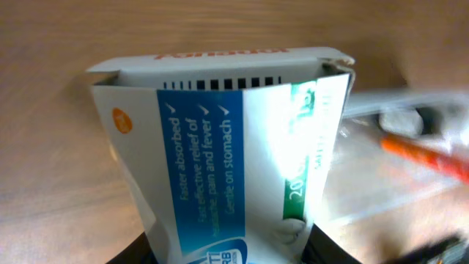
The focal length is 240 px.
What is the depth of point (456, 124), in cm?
30.2
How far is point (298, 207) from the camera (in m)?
0.058
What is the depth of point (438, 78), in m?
0.416
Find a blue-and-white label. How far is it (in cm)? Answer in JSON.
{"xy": [201, 114], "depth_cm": 4.5}
